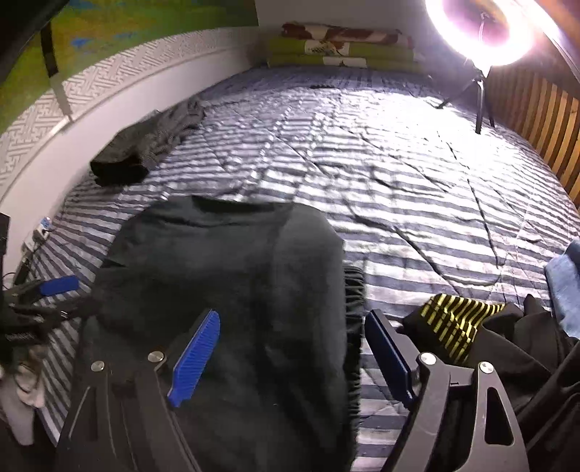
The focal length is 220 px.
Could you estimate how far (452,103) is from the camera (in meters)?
0.460

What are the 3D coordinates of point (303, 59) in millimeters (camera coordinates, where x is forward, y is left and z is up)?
(941, -72, 1088)

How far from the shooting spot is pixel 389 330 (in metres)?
0.086

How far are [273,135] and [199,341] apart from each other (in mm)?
349

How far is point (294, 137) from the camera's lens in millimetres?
329

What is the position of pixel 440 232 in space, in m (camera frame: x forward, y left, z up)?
(0.191, -0.153, 0.017)

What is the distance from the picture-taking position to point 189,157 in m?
0.350

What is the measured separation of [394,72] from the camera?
0.778 m

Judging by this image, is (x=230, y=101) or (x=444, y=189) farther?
(x=230, y=101)

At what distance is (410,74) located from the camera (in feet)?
2.438

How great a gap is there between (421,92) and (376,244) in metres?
0.697

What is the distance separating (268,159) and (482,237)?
0.965ft

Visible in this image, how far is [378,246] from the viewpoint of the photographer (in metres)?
0.192

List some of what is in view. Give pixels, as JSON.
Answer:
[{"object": "pants", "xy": [232, 276]}]

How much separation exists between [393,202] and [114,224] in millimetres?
399

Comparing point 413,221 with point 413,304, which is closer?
point 413,304

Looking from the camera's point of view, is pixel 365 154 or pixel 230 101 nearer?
pixel 365 154

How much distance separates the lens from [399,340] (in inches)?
3.12
